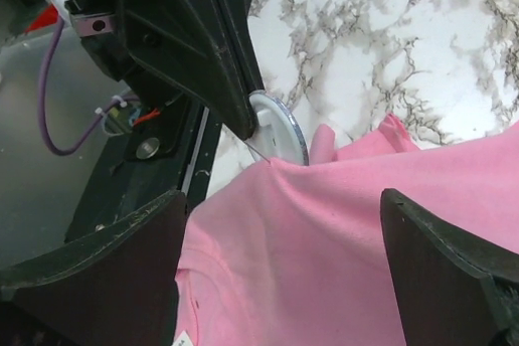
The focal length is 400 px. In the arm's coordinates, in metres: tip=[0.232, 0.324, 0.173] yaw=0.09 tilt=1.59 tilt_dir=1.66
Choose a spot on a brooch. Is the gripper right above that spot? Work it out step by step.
Brooch: pixel (280, 127)
Going straight down, the gripper lands at: (357, 323)
Error right in the image ~ 0.004 m
Error up in the image ~ 0.022 m
Image right, in the arm's axes = (cos(yaw), sin(yaw)) = (cos(0.09), sin(0.09)) = (0.996, 0.090)
Image up, in the arm's axes = (-sin(yaw), cos(yaw)) = (-0.090, 0.996)
Move = error right * image right + error up * image up = 0.004 * (0.996, 0.090) + 0.022 * (-0.090, 0.996) = (0.002, 0.022) m
New position = tip + move = (0.232, 0.324) + (0.002, 0.022) = (0.234, 0.346) m
Length of the move = sqrt(0.002**2 + 0.022**2) = 0.022 m
Lined up (within 0.02 m)? 0.022 >= 0.02, so no
